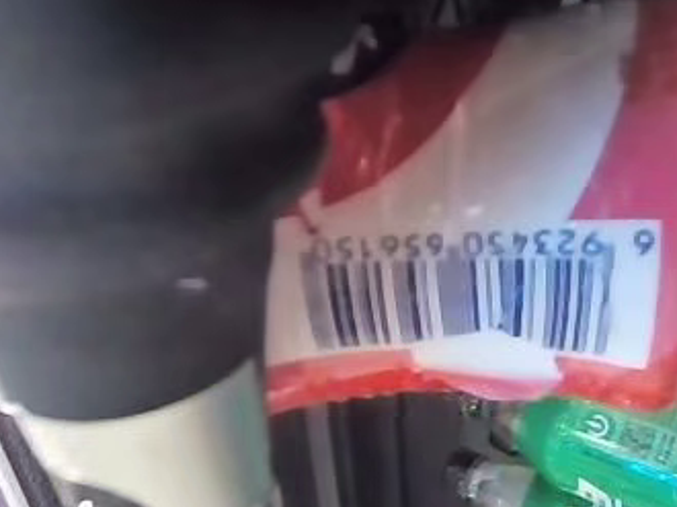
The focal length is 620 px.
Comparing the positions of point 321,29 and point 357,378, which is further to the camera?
point 357,378

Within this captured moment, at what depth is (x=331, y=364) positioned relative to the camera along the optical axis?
85 millimetres

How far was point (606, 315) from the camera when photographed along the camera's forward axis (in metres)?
0.074

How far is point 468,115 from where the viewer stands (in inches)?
3.00

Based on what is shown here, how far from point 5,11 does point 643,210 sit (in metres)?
0.064

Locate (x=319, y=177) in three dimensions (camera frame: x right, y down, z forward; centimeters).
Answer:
(-0.2, -0.9, 7.8)

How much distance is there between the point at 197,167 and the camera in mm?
56

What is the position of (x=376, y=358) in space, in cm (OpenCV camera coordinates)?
(0.5, 1.4, 8.3)

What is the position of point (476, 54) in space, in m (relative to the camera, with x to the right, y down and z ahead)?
(0.017, -0.025, 0.078)

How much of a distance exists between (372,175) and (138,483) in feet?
0.150

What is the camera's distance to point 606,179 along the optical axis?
71 millimetres

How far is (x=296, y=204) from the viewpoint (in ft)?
0.259

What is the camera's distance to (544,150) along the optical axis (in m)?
0.073

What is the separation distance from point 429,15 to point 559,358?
48 millimetres

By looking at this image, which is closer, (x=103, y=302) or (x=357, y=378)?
(x=103, y=302)

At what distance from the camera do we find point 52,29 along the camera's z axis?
0.154ft

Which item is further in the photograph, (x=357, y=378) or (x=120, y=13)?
(x=357, y=378)

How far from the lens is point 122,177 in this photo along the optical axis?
5.4cm

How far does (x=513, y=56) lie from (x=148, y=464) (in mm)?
65

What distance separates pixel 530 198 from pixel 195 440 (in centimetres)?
4.8
